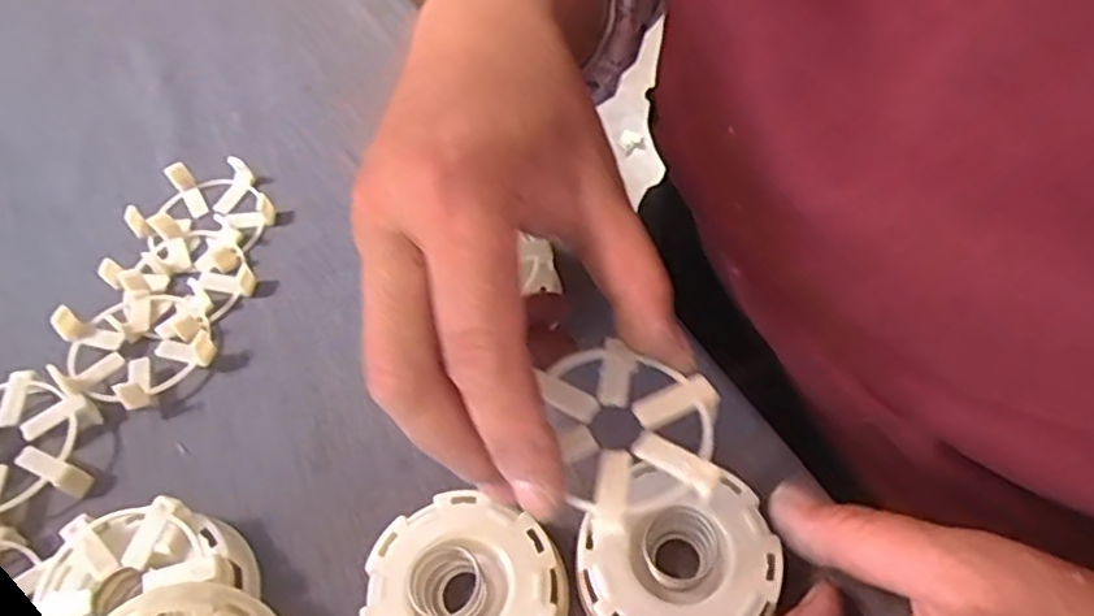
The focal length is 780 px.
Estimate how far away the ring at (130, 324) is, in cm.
32.4
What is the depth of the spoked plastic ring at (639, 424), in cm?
22.9
